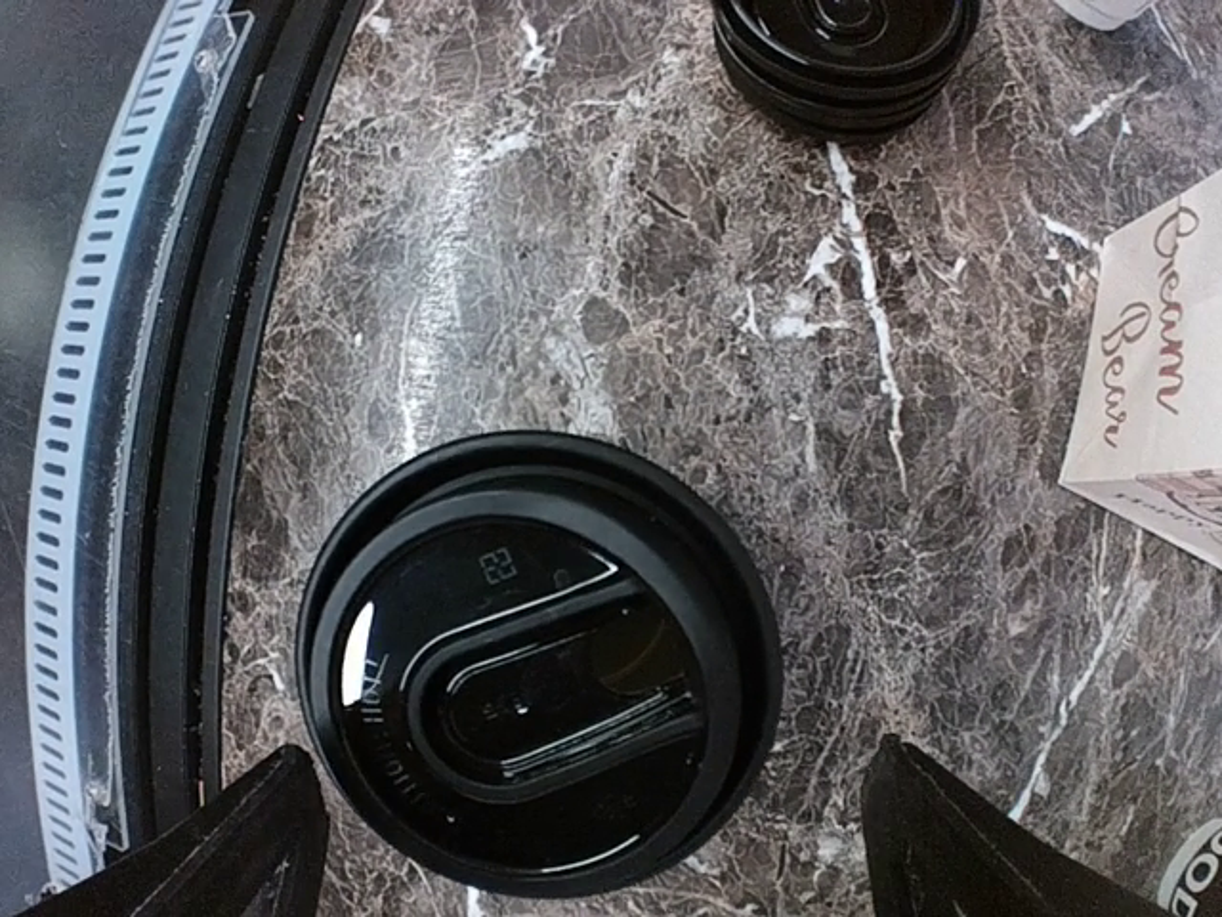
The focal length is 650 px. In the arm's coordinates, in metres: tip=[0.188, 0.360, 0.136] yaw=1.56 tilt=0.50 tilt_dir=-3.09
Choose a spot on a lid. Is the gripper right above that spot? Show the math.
Lid: at (541, 669)
Going straight down, the gripper lands at: (595, 784)
Offset right in the picture ≈ -0.008 m
Offset up in the picture ≈ 0.019 m
Picture right, in the arm's axes = (cos(yaw), sin(yaw)) = (cos(1.56), sin(1.56)) = (0.011, 1.000)
Picture up, in the arm's axes = (-sin(yaw), cos(yaw)) = (-1.000, 0.011)
Move = offset right × picture right + offset up × picture up = -0.008 × (0.011, 1.000) + 0.019 × (-1.000, 0.011) = (-0.019, -0.008) m
Target = tip + move = (0.188, 0.360) + (-0.019, -0.008) = (0.169, 0.352) m
Length of the move = √((-0.019)² + (-0.008)²) = 0.021 m
Lined up (within 0.02 m)? 0.021 ≥ 0.02, so no
